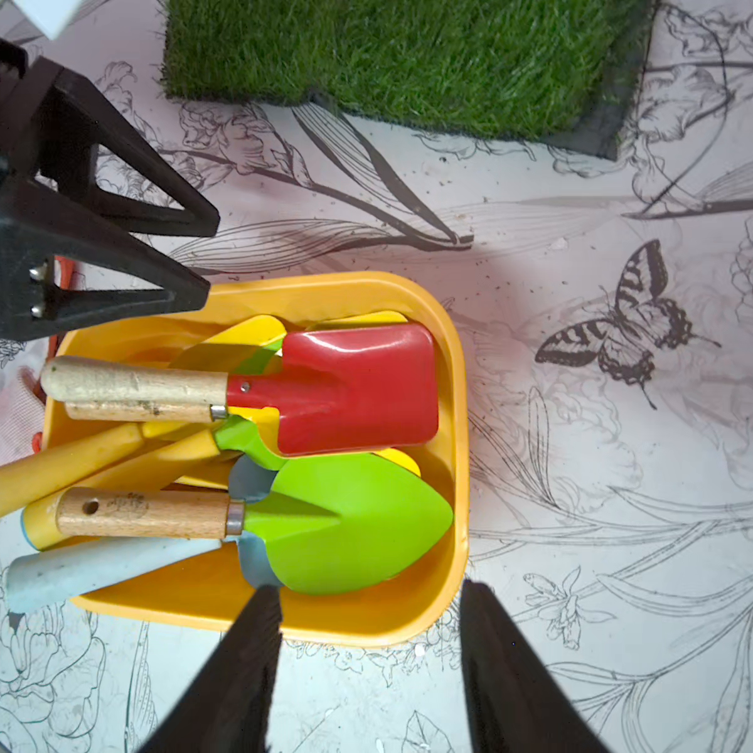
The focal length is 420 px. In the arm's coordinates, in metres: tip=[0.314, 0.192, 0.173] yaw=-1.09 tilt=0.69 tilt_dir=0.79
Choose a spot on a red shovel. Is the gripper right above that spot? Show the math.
Red shovel: pixel (353, 393)
Going straight down, the gripper lands at: (428, 531)
Error right in the picture ~ -0.036 m
Error up in the picture ~ 0.061 m
Picture right, in the arm's axes = (cos(yaw), sin(yaw)) = (cos(-1.09), sin(-1.09)) = (0.462, -0.887)
Picture up, in the arm's axes = (-sin(yaw), cos(yaw)) = (0.887, 0.462)
Move = error right * picture right + error up * picture up = -0.036 * (0.462, -0.887) + 0.061 * (0.887, 0.462) = (0.037, 0.060) m
Target = tip + move = (0.314, 0.192) + (0.037, 0.060) = (0.351, 0.252) m
Length of the move = sqrt(0.037**2 + 0.060**2) = 0.070 m
Lined up (within 0.02 m)? 0.070 >= 0.02, so no
